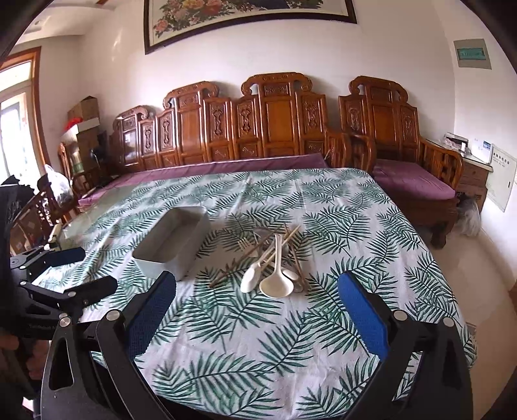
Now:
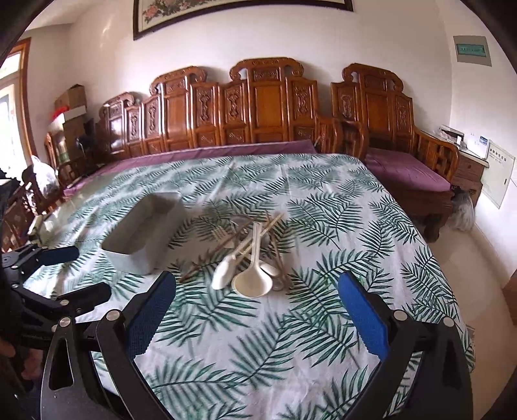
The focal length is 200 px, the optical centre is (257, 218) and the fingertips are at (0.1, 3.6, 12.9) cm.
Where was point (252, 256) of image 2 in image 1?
[275, 264]
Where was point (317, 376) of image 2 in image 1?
[333, 363]
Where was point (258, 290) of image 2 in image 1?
[281, 292]
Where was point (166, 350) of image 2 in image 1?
[200, 346]
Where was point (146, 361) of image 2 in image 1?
[181, 356]
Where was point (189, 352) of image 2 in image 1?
[222, 347]
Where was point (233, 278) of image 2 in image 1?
[259, 283]
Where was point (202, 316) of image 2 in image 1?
[232, 316]
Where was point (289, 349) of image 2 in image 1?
[309, 341]
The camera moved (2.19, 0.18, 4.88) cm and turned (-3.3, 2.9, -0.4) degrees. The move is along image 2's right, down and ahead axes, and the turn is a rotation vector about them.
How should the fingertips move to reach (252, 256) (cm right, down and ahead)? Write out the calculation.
Same point in image 1: (275, 264)
Lens distortion: too large to triangulate
Estimated depth ≈ 32.6 cm
Right of the camera = (x - centre x) × depth / focal length = (252 - 257) × 32.6 / 200 = -0.8 cm
Down from the camera = (y - centre y) × depth / focal length = (256 - 218) × 32.6 / 200 = 6.2 cm
Offset = (right, down, depth) - fingertips = (-0.8, 6.2, 32.6) - (0.1, 3.6, 12.9) = (-0.9, 2.6, 19.7) cm
Between the fingers? no
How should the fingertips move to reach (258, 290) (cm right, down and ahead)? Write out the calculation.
Same point in image 1: (281, 292)
Lens distortion: too large to triangulate
Estimated depth ≈ 27.1 cm
Right of the camera ≈ 0.1 cm
Down from the camera ≈ 10.3 cm
Offset = (right, down, depth) - fingertips = (0.1, 10.3, 27.1) - (0.1, 3.6, 12.9) = (0.0, 6.7, 14.2) cm
Between the fingers? no
